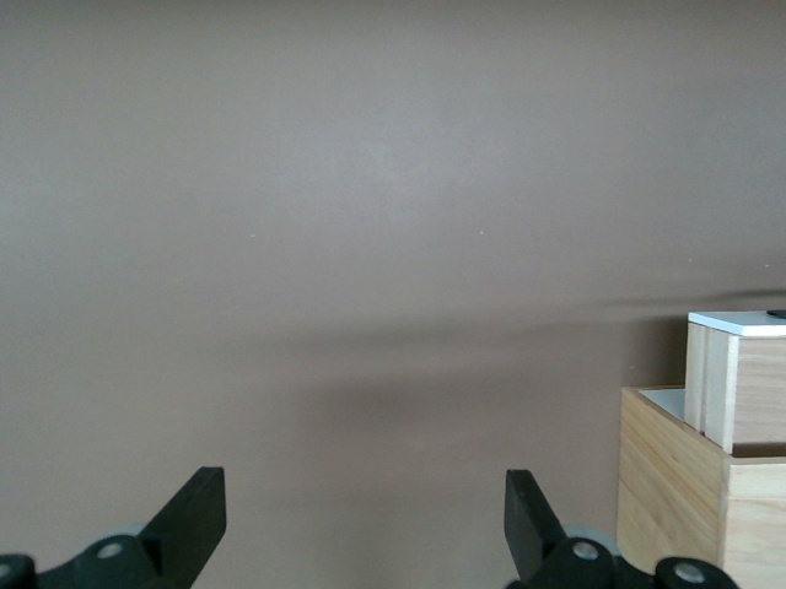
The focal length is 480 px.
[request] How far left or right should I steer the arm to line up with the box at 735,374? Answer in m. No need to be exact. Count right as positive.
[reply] 0.31
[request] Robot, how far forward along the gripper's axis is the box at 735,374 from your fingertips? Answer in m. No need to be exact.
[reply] 0.25
